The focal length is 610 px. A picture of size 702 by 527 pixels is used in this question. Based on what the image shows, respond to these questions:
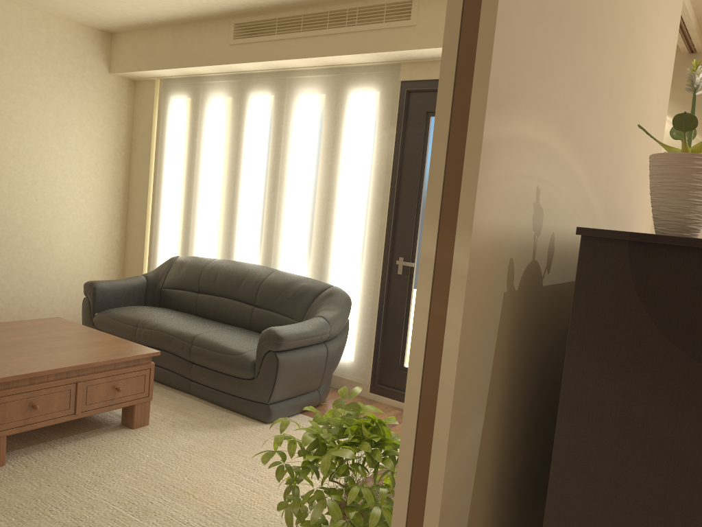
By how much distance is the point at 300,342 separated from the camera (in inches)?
162

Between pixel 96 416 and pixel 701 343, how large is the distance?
3.66 m

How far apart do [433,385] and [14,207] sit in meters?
5.52

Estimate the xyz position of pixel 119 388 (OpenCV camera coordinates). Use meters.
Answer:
(-1.36, 0.74, 3.57)

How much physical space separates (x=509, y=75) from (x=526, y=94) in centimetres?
11

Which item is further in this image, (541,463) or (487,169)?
(541,463)

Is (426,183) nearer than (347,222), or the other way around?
(426,183)

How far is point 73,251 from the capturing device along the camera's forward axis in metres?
6.15

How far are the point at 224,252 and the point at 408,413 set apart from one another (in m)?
4.62

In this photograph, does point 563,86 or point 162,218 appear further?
point 162,218

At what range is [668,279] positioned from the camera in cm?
122

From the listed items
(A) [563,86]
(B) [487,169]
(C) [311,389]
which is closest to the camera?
(B) [487,169]

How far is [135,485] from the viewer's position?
10.0 feet

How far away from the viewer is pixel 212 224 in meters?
5.79

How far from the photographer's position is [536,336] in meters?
1.62

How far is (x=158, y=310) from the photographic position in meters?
5.13

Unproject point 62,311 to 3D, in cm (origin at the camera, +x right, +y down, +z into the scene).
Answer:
(-292, 48, 614)

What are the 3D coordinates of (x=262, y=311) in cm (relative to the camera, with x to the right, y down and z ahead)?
(-71, 38, 484)

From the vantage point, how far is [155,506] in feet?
9.40

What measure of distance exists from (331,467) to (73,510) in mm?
1797

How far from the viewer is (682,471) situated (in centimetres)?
121

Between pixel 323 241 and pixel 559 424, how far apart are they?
378 centimetres

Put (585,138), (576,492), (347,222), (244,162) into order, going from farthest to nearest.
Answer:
1. (244,162)
2. (347,222)
3. (585,138)
4. (576,492)
